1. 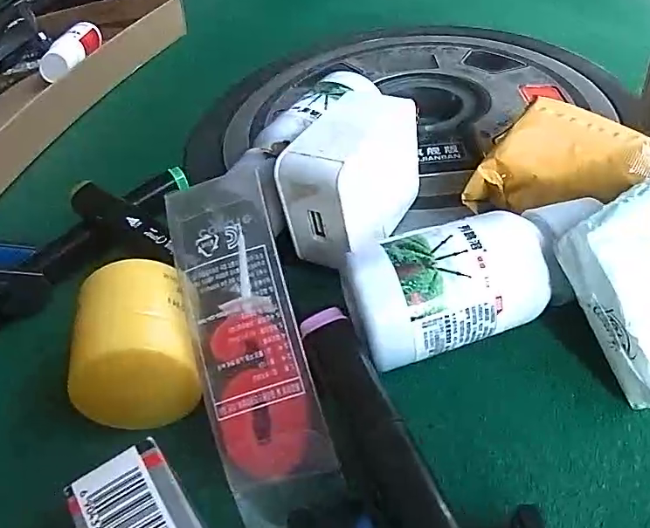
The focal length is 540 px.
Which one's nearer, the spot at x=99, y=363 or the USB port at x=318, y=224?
The spot at x=99, y=363.
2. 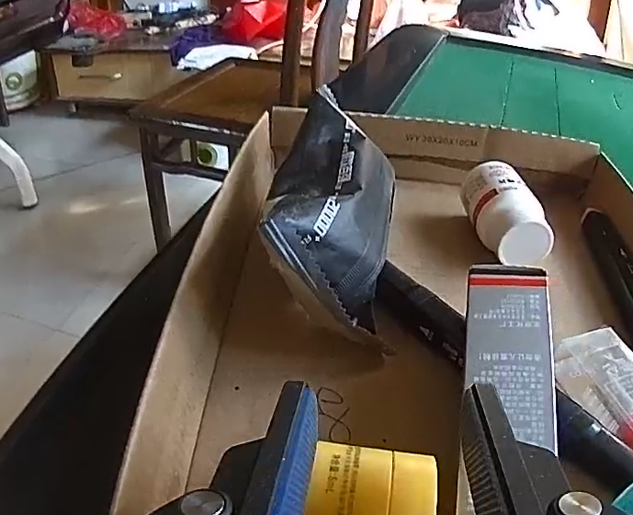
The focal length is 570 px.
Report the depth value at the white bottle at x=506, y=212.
24.0 centimeters.
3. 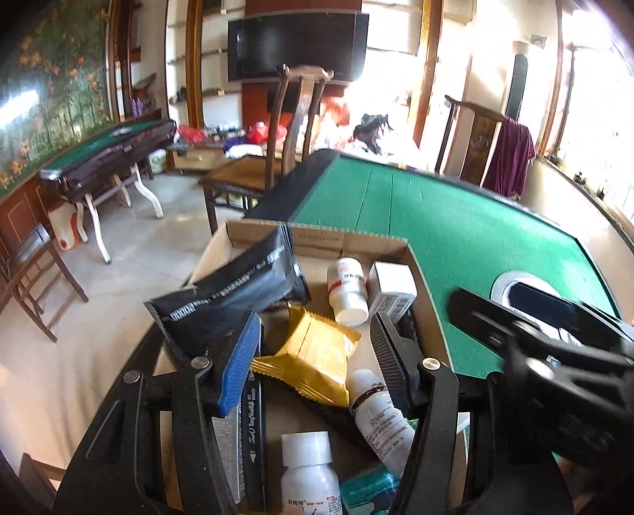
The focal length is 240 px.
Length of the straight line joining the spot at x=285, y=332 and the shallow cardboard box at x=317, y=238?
10.5 centimeters.
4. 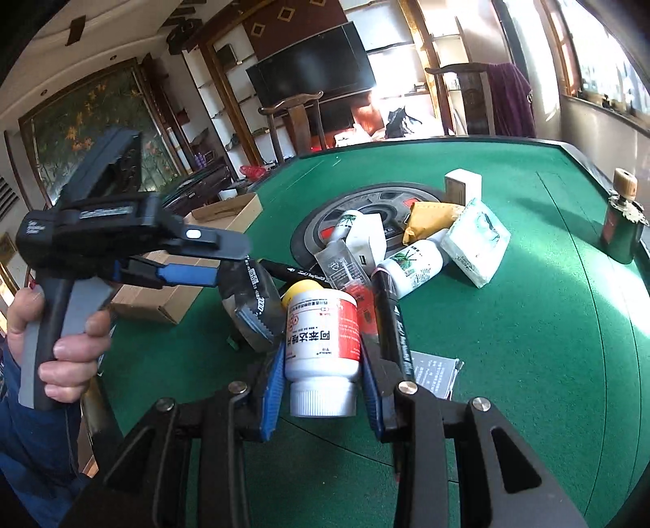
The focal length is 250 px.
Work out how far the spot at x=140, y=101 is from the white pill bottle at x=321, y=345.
386.8 centimeters.
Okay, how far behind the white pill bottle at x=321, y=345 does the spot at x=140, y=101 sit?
193.4 centimeters.
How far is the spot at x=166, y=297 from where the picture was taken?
34.4 centimeters.
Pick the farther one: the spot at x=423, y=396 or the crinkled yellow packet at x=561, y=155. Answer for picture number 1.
The crinkled yellow packet at x=561, y=155.
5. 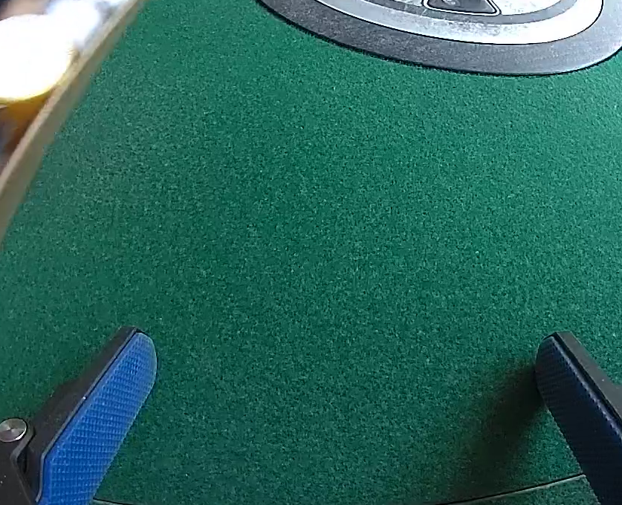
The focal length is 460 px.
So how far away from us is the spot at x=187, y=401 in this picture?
11.1 centimeters.
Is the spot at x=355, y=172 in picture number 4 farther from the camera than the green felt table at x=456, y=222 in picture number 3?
Yes.
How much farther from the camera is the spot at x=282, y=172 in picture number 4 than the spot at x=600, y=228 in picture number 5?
57.6 centimeters.
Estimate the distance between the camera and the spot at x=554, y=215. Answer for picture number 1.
14.5 centimeters.
